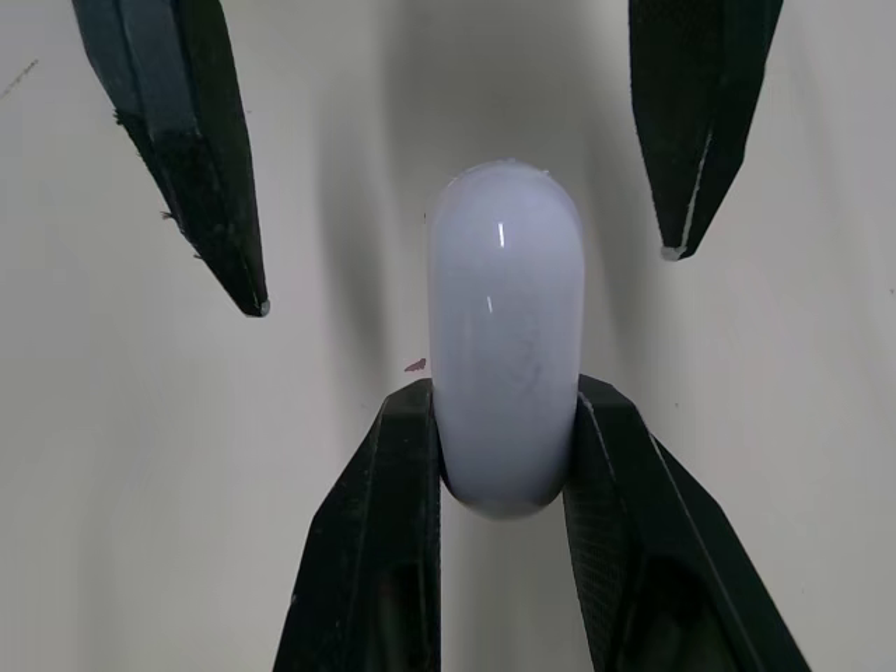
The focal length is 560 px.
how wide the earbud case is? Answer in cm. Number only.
2.0

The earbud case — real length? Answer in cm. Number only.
4.9

